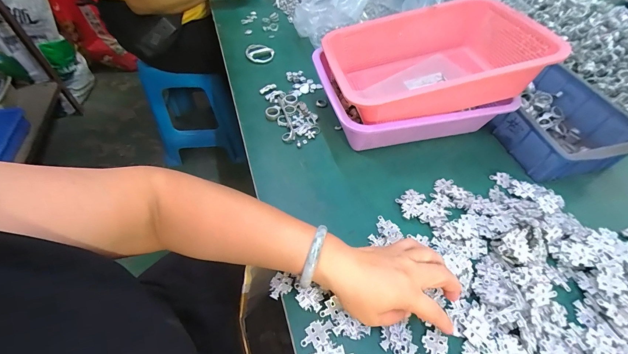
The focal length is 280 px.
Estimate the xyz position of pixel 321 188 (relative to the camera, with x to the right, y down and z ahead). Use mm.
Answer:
(12, 17, 426)

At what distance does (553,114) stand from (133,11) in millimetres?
953

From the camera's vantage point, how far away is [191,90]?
1.51 m

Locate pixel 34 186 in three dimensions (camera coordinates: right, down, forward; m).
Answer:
(-0.192, 0.007, 0.195)

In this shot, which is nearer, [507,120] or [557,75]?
[507,120]

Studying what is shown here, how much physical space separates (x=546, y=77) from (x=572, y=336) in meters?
0.48

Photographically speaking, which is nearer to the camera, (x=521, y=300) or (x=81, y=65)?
(x=521, y=300)

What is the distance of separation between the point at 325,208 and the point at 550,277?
0.29 meters

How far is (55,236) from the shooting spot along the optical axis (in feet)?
0.63

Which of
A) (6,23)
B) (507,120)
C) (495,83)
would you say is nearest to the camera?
(495,83)

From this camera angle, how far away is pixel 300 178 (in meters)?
0.43

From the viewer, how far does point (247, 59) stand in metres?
0.61

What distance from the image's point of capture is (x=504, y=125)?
0.49 metres

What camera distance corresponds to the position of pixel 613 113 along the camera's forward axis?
472mm

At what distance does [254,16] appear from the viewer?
73.9 cm

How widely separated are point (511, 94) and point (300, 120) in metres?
0.33

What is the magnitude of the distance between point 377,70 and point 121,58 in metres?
1.63

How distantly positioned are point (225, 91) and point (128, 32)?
0.35 meters

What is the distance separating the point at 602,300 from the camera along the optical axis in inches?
12.95

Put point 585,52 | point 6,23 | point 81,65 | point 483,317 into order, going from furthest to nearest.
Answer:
point 81,65
point 6,23
point 585,52
point 483,317

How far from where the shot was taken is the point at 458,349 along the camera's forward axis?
306 millimetres

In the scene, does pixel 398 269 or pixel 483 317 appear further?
pixel 483 317

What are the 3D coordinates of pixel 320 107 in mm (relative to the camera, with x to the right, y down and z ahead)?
(12, -131, 534)
